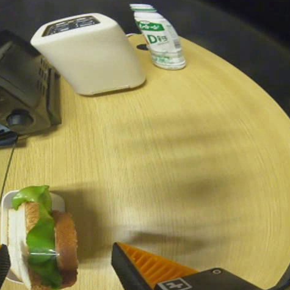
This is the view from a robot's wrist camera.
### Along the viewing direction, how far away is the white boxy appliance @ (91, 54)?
25.1 cm

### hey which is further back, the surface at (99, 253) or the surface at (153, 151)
The surface at (153, 151)

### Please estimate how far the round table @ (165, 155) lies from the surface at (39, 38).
24.4 cm

